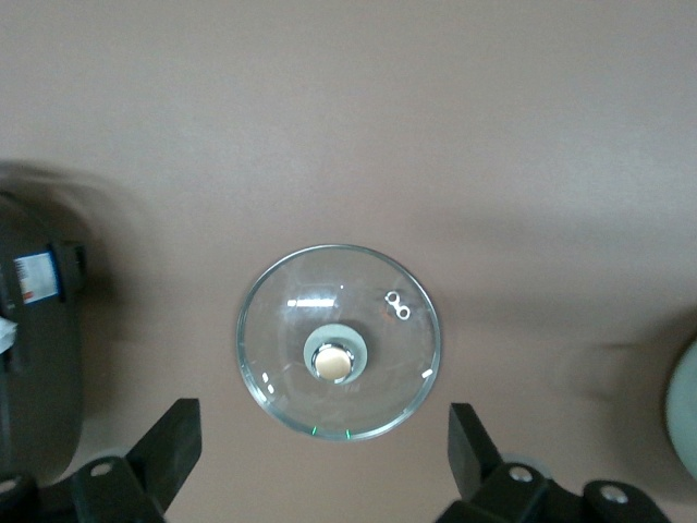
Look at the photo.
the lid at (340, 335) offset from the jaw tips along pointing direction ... 0.29 metres.
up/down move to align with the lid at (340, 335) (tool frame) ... 0.04 metres down.
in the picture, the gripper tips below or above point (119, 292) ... Below.
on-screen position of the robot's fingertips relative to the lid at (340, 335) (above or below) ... Below.
